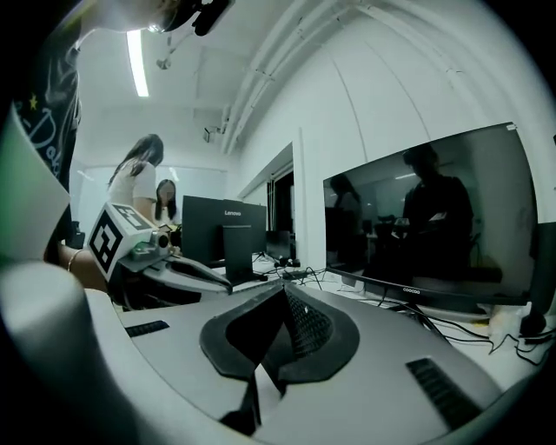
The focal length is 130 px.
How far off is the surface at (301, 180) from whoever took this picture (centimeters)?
Around 94.7 centimeters.
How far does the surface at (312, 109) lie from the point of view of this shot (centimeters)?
Around 84.3 centimeters.
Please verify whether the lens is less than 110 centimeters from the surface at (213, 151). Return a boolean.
False
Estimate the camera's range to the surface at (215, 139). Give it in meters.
Around 2.557 meters.
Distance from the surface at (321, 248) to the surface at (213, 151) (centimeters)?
Around 312.2 centimeters.
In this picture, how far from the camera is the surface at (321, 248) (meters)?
Around 0.802 meters.
